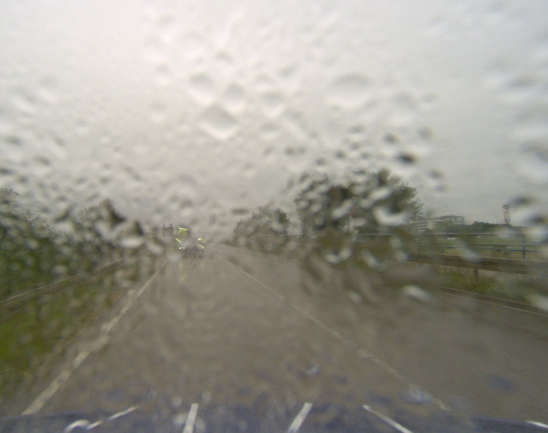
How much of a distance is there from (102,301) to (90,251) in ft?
61.7

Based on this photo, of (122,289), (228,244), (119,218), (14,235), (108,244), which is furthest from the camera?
(228,244)

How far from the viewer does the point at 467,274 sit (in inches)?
412

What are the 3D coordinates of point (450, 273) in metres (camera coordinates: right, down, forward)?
(4.73, 1.65, 10.76)

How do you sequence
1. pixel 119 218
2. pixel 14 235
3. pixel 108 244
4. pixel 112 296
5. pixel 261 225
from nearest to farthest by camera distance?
pixel 112 296 → pixel 14 235 → pixel 108 244 → pixel 119 218 → pixel 261 225

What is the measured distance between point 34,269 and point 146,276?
4584mm

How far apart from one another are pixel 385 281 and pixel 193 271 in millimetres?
7435

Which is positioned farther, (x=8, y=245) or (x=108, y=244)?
(x=108, y=244)

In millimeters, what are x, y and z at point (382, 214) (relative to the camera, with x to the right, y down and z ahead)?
(6891, -34, 25139)

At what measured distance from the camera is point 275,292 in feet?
30.9

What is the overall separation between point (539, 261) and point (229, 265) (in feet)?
38.3

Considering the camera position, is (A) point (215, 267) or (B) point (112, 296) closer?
(B) point (112, 296)

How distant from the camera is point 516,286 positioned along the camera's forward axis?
9287mm

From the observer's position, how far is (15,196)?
35.4 ft

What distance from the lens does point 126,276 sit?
11.1 meters

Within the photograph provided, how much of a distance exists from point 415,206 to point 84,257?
80.5 ft

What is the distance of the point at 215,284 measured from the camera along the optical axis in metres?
10.8

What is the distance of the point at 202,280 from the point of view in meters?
11.7

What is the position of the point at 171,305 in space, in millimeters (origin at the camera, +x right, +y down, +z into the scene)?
(-2393, 2077, 7388)

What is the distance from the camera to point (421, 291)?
10154 mm

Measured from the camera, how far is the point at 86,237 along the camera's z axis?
74.7 feet

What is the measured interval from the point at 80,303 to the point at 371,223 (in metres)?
21.5
